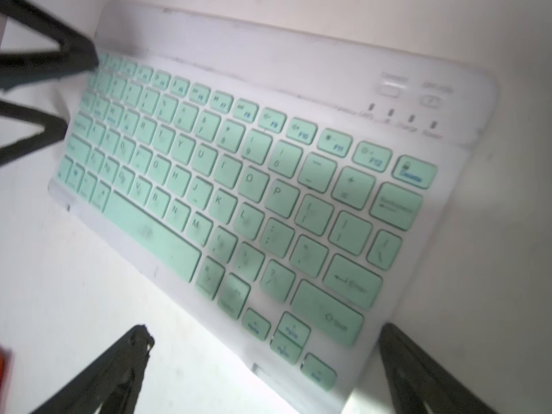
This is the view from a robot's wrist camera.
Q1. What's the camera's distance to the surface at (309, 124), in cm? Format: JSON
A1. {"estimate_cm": 11.2}

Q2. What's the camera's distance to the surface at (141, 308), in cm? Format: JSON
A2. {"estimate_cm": 14.2}

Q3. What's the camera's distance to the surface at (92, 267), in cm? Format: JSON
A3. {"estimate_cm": 15.9}

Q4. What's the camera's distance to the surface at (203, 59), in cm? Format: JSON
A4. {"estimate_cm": 13.5}

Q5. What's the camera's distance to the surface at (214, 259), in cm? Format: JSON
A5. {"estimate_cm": 12.6}

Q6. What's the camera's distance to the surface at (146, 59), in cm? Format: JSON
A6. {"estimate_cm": 15.0}

